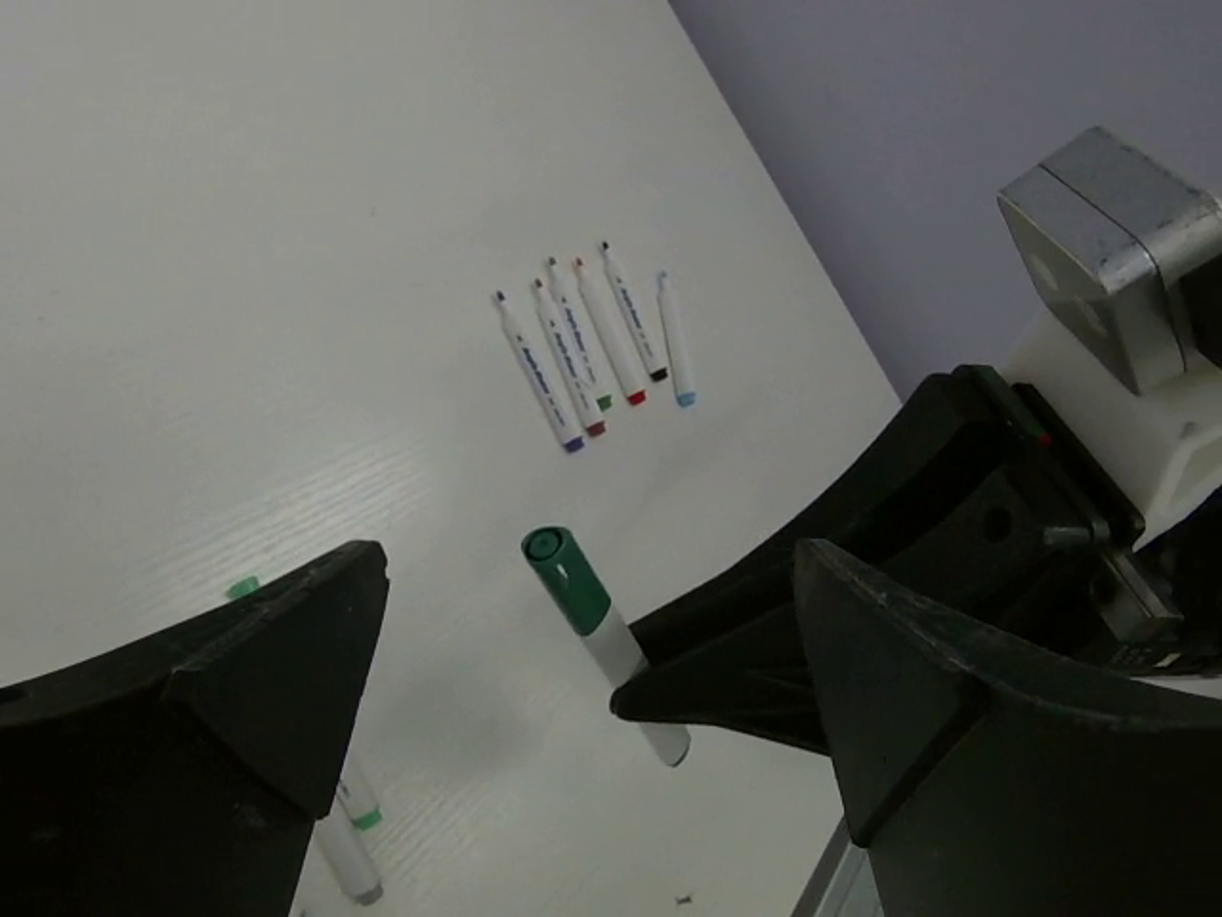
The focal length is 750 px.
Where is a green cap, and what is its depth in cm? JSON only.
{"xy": [554, 554], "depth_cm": 16.8}
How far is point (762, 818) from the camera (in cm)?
47.4
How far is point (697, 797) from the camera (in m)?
0.45
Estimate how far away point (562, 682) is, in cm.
41.5
